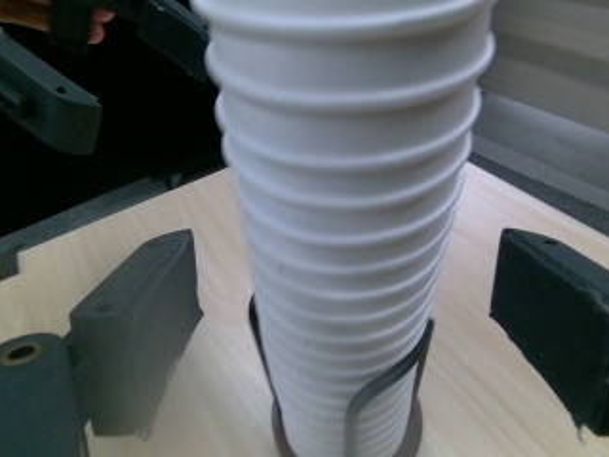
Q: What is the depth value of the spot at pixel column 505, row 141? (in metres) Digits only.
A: 1.735
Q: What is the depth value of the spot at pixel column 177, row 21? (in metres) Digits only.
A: 0.193
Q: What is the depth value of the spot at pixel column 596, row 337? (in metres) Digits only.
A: 0.068
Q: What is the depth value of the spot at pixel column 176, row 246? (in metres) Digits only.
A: 0.084
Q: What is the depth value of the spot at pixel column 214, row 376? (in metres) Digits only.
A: 0.338
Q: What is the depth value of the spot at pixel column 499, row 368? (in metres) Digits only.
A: 0.324
